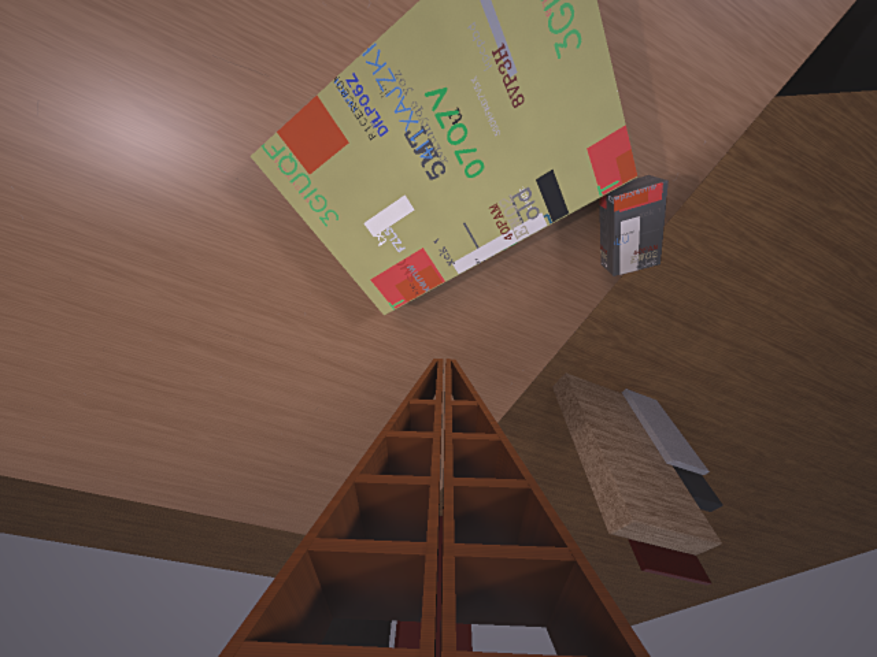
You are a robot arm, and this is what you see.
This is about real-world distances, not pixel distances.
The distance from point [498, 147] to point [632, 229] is 12.6 cm.
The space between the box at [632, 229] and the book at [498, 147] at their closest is 0.4 cm.
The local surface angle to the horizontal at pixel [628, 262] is 0 degrees.
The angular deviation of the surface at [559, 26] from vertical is 90 degrees.
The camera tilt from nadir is 35 degrees.
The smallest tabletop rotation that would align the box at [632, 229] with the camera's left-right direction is 72 degrees.
